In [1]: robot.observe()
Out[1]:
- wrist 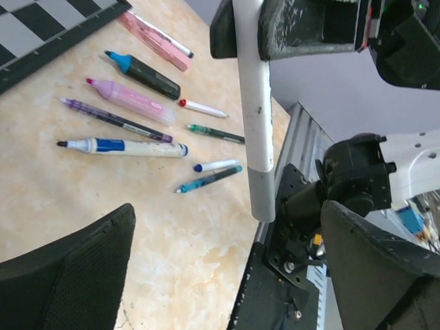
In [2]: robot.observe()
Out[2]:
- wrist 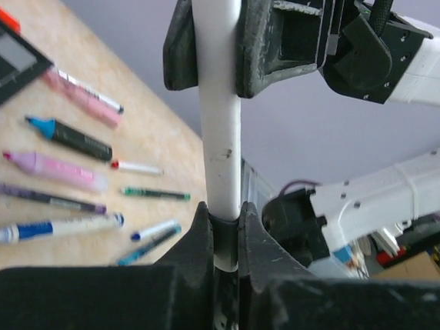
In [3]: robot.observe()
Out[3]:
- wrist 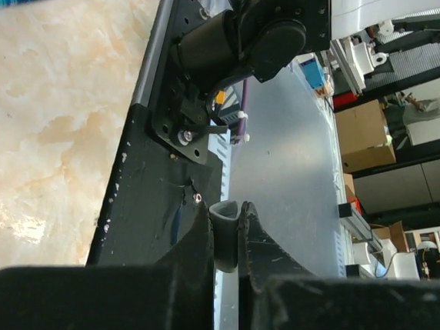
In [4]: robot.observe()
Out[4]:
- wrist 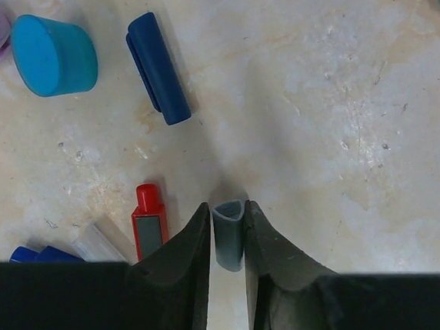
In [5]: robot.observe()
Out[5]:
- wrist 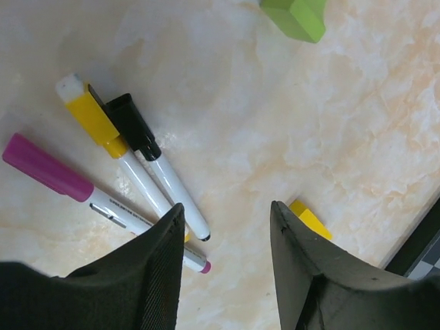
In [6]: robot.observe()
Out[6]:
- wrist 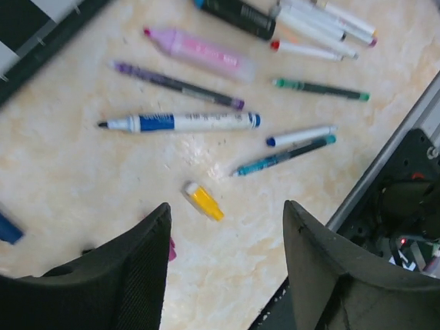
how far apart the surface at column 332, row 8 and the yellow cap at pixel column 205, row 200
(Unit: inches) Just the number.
9.6
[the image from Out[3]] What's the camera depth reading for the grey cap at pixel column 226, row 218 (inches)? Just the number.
4.8
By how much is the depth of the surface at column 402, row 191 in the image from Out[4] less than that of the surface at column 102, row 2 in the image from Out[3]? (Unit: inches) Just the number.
4.5
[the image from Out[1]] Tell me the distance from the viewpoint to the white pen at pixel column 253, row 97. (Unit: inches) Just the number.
5.2
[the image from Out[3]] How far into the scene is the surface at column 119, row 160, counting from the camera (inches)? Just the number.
9.4
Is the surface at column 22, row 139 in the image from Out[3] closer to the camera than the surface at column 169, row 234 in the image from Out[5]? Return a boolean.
False
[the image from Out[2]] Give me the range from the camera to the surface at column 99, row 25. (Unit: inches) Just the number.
23.4
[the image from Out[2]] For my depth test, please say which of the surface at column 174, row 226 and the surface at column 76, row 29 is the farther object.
surface at column 76, row 29
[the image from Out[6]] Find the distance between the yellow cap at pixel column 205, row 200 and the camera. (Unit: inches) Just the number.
11.3
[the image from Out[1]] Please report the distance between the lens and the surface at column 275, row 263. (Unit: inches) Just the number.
15.3
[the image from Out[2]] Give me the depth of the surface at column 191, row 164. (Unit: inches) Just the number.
21.9
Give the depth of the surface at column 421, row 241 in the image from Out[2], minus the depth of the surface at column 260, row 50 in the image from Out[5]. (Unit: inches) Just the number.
154.3
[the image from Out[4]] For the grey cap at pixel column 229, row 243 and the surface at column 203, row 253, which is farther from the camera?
grey cap at pixel column 229, row 243
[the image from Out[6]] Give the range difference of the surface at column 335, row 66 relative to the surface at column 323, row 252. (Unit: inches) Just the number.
10.4
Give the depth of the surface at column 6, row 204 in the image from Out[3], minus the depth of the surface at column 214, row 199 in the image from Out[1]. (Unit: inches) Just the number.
-8.5
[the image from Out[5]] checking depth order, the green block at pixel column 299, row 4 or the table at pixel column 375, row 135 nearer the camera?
green block
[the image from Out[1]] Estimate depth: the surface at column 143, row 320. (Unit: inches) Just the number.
10.4
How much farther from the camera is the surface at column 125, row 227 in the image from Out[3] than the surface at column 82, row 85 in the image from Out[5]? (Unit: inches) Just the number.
3.2
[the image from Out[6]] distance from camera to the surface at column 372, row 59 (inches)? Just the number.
14.7
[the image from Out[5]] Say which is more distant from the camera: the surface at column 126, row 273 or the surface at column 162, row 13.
surface at column 162, row 13
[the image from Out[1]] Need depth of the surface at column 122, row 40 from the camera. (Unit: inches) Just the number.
16.3
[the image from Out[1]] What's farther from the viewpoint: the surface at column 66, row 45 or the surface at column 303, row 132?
surface at column 303, row 132
